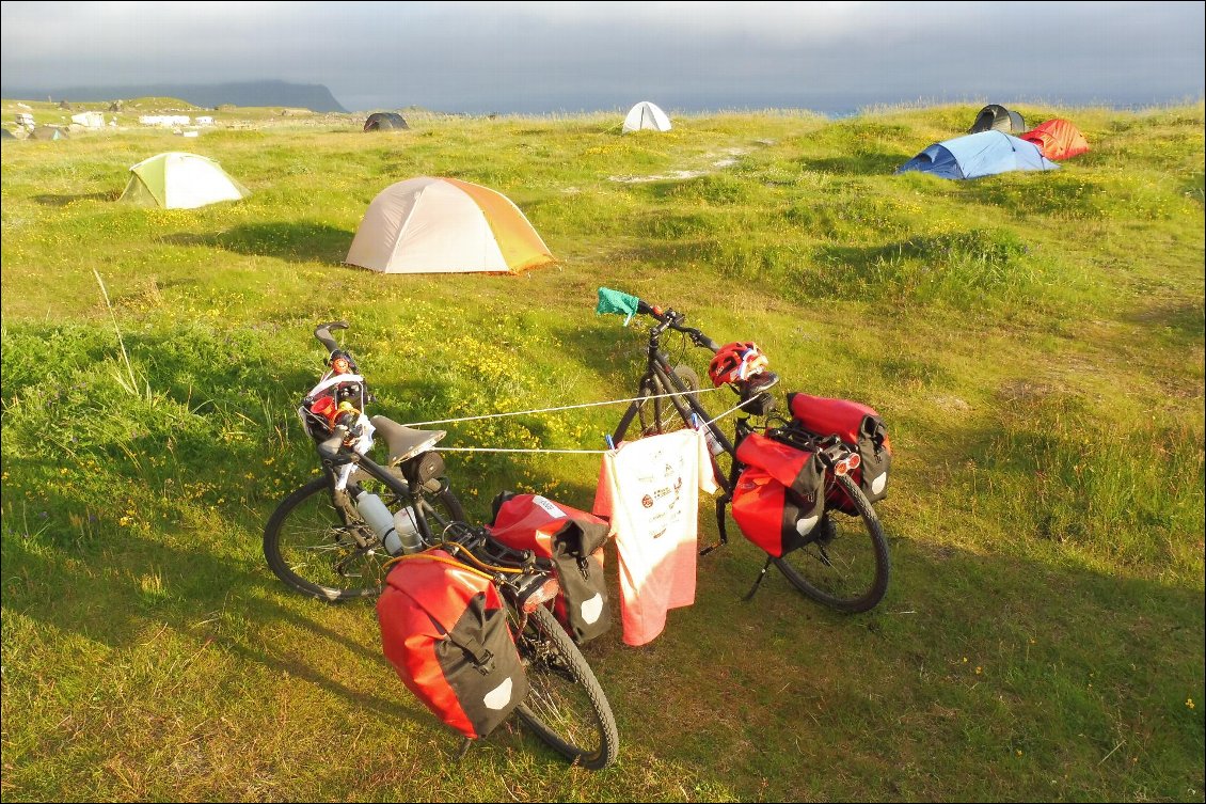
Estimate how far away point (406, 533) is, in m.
4.28
